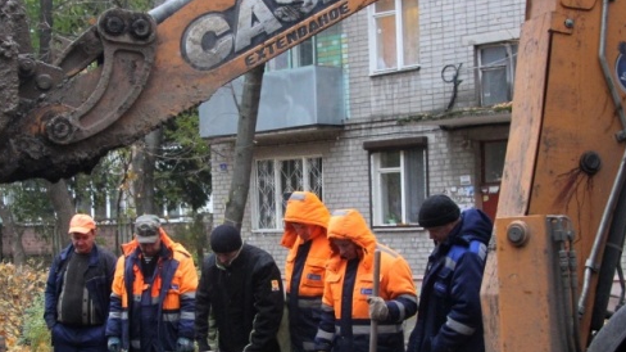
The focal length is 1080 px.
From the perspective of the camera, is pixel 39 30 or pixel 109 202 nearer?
pixel 39 30

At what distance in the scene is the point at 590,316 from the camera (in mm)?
3870

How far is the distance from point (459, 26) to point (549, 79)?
15828 mm

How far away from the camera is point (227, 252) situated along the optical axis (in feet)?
23.7

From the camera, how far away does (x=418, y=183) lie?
20.4 m

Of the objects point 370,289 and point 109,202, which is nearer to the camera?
point 370,289

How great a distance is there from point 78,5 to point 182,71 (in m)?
12.8

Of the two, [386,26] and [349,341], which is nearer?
[349,341]

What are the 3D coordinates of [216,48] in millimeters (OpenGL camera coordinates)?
(-359, 471, -4032)

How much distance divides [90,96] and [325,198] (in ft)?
59.0

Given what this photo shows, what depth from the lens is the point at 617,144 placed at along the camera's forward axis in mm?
3980

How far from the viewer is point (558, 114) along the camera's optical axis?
3834mm

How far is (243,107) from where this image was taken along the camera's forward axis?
10.2m

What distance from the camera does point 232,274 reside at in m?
7.30

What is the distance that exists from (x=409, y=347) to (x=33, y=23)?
12231 millimetres

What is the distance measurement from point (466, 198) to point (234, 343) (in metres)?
12.5

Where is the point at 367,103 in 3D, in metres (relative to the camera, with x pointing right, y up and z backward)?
(1.03, 1.37, -20.81)

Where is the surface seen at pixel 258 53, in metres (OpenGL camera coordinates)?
(-0.20, 0.45, -4.04)

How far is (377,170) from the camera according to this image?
20977 mm

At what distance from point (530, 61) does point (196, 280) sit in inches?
174

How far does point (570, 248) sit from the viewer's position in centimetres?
357

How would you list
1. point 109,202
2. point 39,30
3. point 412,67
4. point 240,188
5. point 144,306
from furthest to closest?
point 109,202, point 412,67, point 39,30, point 240,188, point 144,306

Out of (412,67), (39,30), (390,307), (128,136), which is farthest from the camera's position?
(412,67)
